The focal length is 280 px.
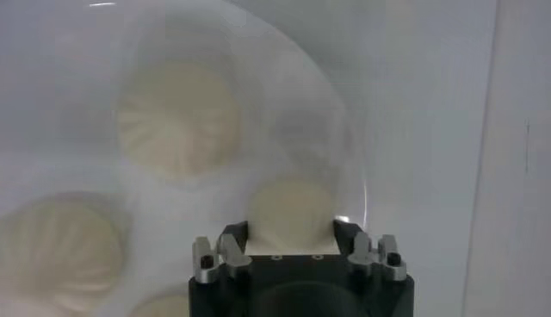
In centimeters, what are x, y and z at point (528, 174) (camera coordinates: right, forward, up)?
(26.2, 29.4, -1.1)

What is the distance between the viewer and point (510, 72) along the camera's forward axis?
0.986 feet

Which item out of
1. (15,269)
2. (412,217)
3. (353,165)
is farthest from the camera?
(412,217)

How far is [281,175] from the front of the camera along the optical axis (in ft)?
0.74

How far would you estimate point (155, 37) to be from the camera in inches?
7.35

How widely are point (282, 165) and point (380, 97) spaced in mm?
116

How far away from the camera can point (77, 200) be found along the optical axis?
18.8 cm

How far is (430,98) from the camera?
281 millimetres

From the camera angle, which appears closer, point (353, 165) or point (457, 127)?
point (353, 165)

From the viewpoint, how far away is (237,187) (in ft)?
0.73

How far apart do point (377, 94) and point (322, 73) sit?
0.224ft

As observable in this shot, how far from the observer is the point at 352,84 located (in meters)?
0.25

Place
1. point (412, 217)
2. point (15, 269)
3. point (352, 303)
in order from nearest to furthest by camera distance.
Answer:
point (352, 303) → point (15, 269) → point (412, 217)

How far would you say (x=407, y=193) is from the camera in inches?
11.07

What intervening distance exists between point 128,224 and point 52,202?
1.90 inches

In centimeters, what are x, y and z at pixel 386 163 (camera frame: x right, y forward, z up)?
(10.3, 26.9, 0.1)

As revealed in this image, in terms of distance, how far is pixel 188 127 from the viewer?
0.656ft

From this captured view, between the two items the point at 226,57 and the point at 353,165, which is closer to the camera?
the point at 226,57

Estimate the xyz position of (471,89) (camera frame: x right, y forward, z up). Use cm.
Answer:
(20.6, 29.8, 7.9)

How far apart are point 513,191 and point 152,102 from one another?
36.2cm

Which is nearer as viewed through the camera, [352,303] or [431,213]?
[352,303]

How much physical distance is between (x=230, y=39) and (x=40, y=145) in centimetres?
14.1

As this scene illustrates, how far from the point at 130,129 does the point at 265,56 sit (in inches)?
4.24
